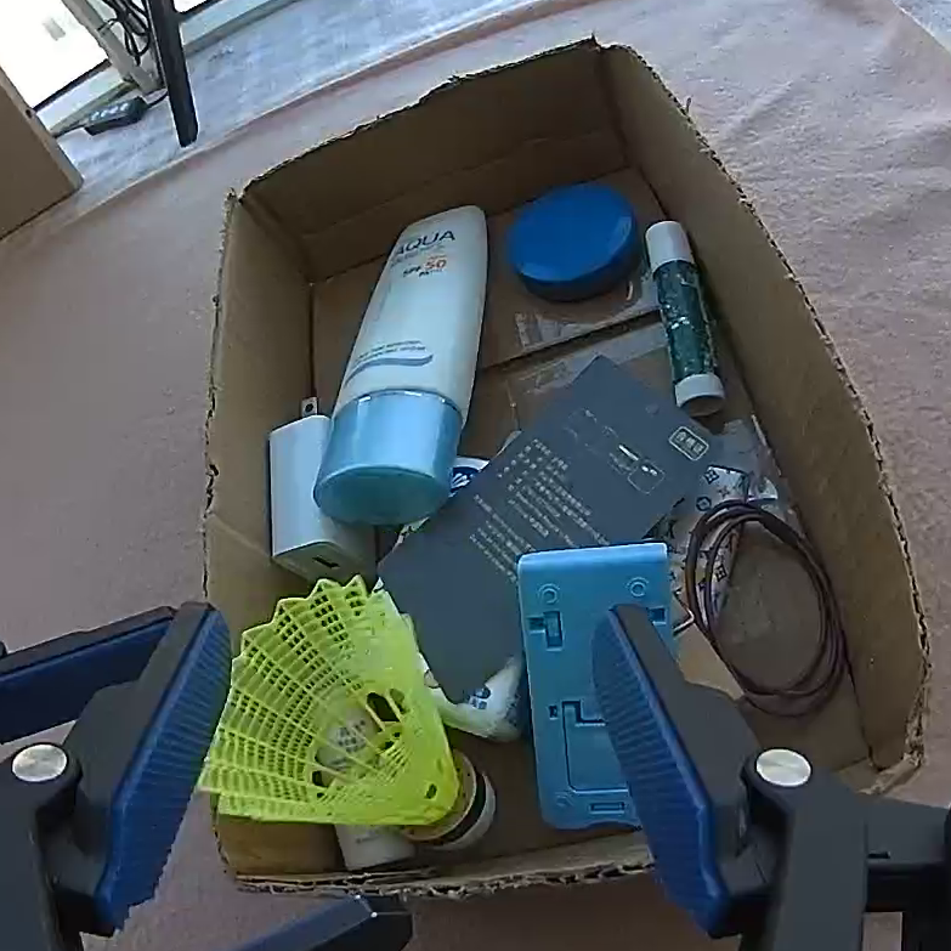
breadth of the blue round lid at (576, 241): 4.9 cm
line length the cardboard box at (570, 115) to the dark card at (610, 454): 15.2 cm
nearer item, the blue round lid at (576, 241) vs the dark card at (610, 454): the dark card
